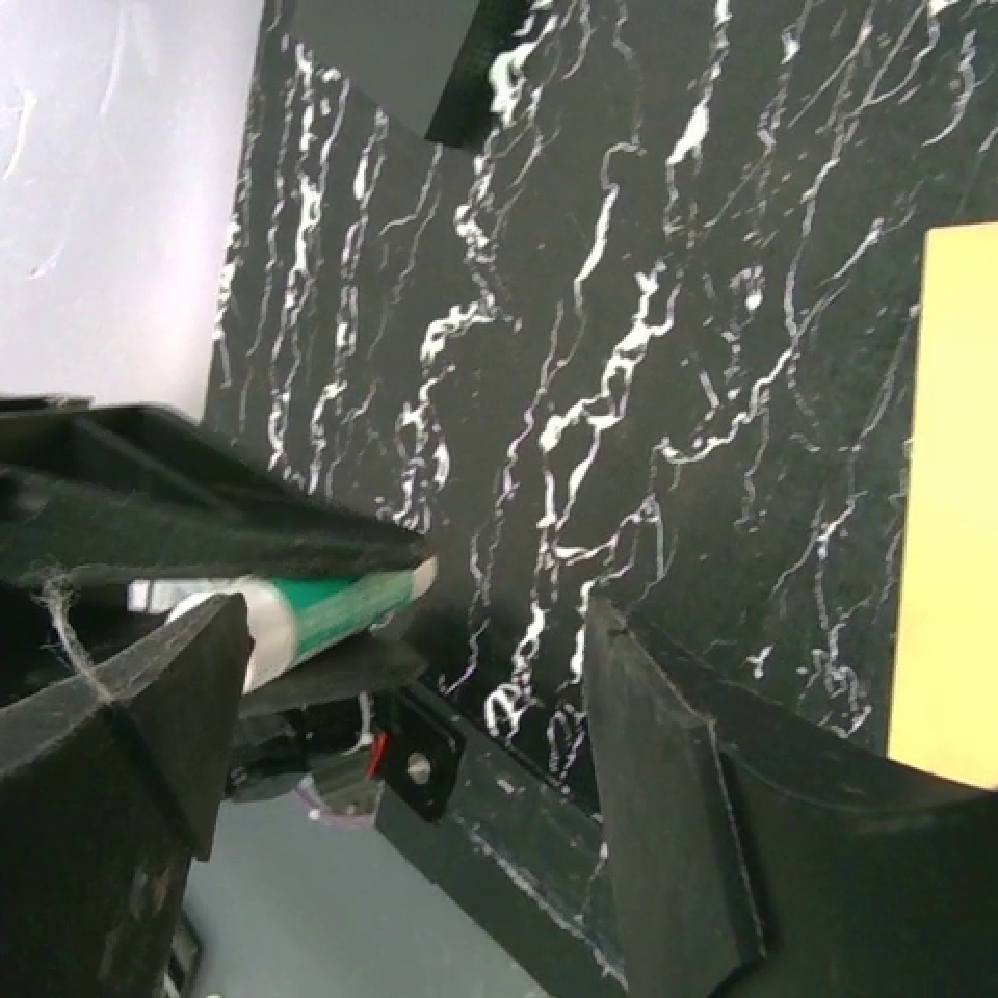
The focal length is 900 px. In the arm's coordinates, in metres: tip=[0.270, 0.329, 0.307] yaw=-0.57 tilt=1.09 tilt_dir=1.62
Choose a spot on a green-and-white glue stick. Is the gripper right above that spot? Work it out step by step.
Green-and-white glue stick: pixel (304, 612)
Spot straight below the gripper: (977, 516)
Error right in the picture ≈ -0.029 m
Error up in the picture ≈ -0.003 m
Picture right, in the arm's axes = (cos(yaw), sin(yaw)) = (cos(-0.57), sin(-0.57)) = (0.842, -0.540)
Picture up, in the arm's axes = (-sin(yaw), cos(yaw)) = (0.540, 0.842)
Move = error right × picture right + error up × picture up = -0.029 × (0.842, -0.540) + (-0.003) × (0.540, 0.842) = (-0.026, 0.013) m
Target = tip + move = (0.270, 0.329) + (-0.026, 0.013) = (0.244, 0.342) m
Length of the move = √((-0.026)² + 0.013²) = 0.029 m
Lined up (within 0.02 m)? 0.029 ≥ 0.02, so no
